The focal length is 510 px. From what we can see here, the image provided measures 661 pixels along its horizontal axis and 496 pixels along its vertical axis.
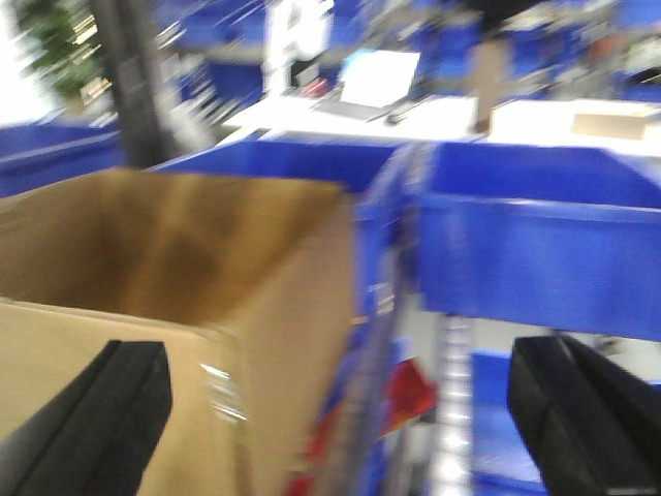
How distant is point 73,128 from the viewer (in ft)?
3.259

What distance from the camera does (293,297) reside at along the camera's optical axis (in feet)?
1.232

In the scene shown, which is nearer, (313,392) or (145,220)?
(313,392)

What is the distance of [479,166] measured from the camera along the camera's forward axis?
949mm

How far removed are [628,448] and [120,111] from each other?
3.071ft

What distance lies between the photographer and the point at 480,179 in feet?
3.137

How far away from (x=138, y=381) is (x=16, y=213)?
1.563 ft

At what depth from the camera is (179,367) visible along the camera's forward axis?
0.264 m

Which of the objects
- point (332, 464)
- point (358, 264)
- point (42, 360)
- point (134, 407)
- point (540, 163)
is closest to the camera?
point (134, 407)

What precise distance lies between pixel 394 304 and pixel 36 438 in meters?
0.612

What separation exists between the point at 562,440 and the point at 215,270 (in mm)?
550

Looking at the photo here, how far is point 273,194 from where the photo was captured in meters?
0.563

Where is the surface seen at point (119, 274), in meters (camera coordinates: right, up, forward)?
(-0.257, -0.053, 0.626)

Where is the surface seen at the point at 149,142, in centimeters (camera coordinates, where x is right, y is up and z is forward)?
(-31.9, 15.6, 90.5)

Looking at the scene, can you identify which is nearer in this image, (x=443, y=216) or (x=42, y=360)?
(x=42, y=360)

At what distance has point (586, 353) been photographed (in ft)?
0.336

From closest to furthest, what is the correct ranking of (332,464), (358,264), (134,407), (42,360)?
(134,407) < (42,360) < (332,464) < (358,264)

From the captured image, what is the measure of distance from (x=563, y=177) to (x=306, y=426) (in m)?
0.702

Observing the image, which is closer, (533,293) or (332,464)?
(332,464)

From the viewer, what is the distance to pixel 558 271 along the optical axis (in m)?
0.637

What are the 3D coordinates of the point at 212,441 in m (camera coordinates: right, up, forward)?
(-0.063, -0.113, 0.276)

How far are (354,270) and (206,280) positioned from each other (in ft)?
0.593

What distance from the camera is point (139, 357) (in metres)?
0.106
